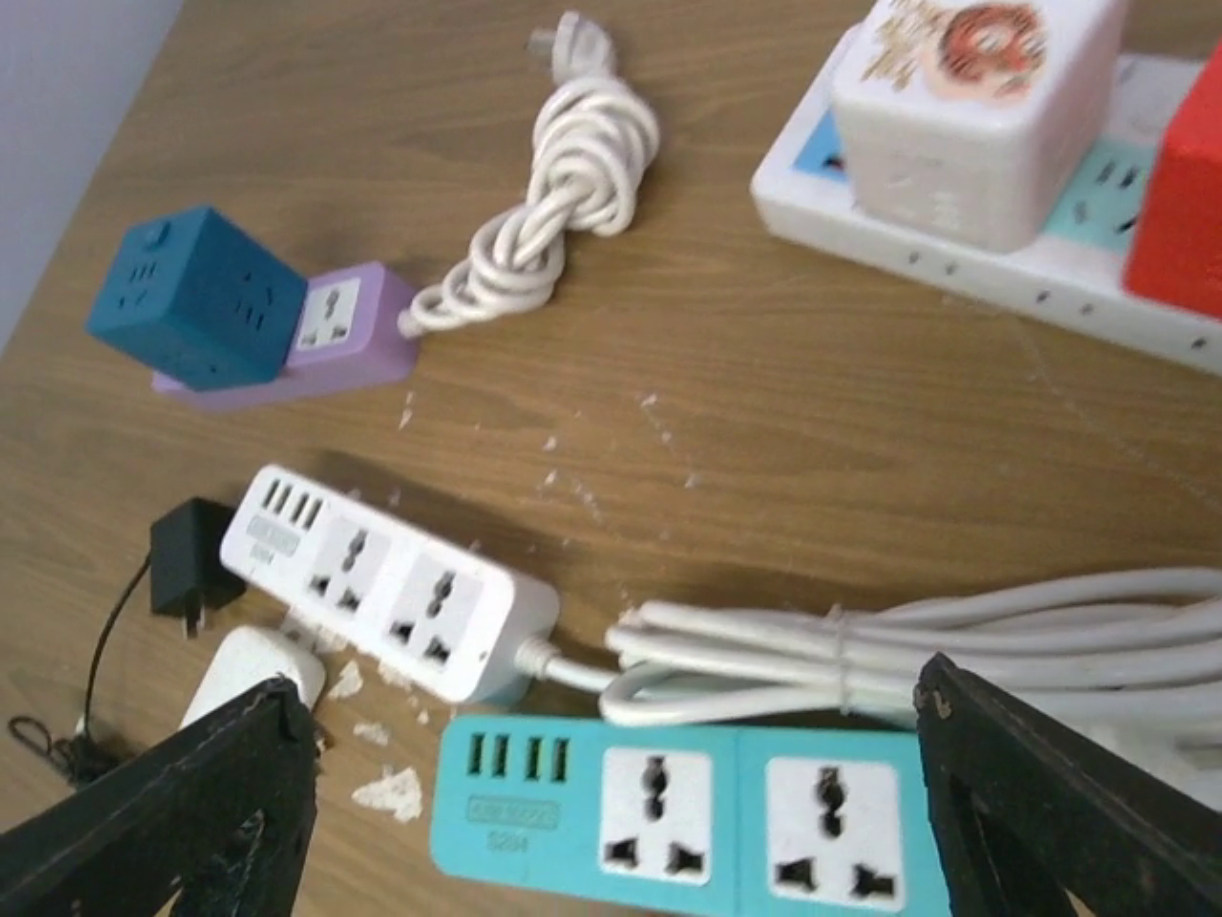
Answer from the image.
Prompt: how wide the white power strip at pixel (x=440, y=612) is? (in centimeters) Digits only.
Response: 4.9

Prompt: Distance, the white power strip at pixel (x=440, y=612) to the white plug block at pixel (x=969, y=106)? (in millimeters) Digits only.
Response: 222

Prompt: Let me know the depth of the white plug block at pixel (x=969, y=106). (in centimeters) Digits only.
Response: 17.9

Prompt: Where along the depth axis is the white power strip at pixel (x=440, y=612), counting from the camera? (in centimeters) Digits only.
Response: 26.7

